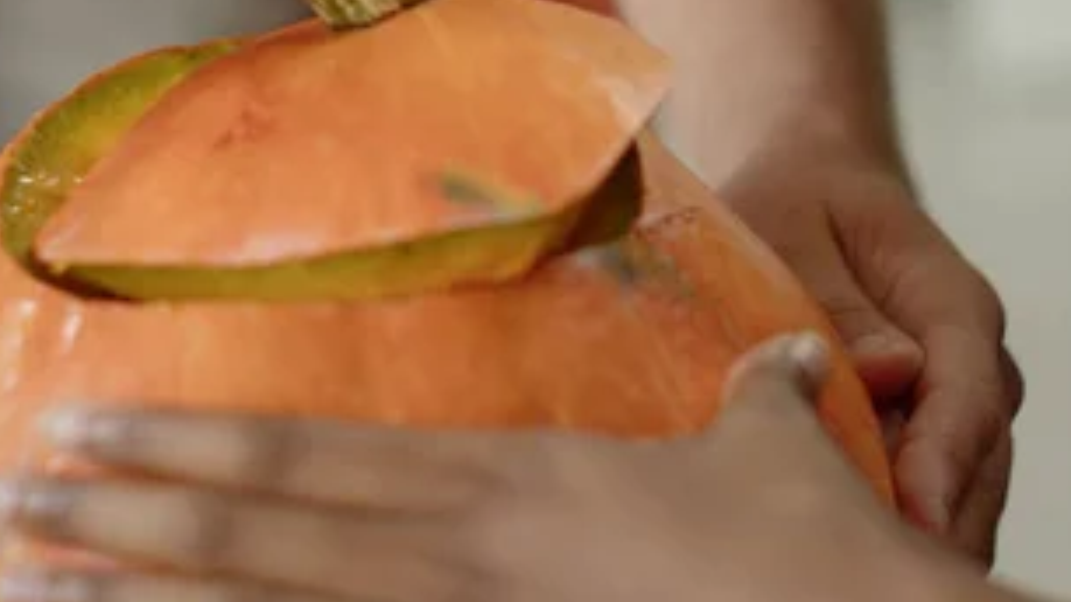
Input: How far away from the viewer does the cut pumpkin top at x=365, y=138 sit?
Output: 57.9 cm
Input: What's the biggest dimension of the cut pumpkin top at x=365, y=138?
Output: 11.7 cm
